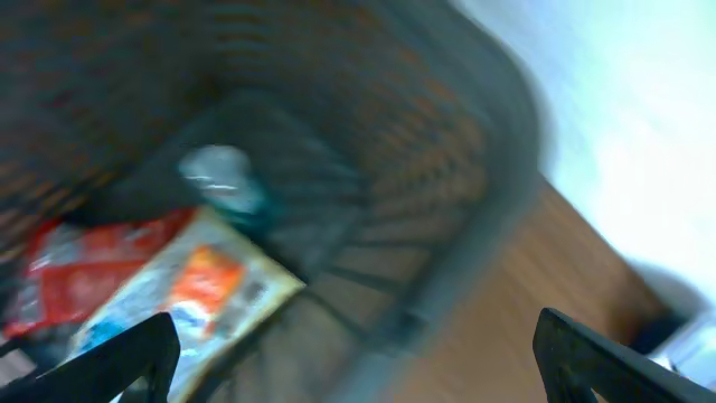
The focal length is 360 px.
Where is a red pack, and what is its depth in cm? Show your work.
Pixel: (83, 261)
Edge pixels: (50, 222), (115, 290)
Size in pixels = sqrt((115 - 50)^2 + (290 - 222)^2) = 94 px
Real size ≈ 8.8 cm
Distance from the camera = focal length * real size / size in pixels = 360 * 8.8 / 94 = 33.7 cm
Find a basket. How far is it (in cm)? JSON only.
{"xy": [369, 99], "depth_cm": 31.8}
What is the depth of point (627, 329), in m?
0.529
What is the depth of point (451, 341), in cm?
46.9
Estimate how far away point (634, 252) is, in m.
0.525
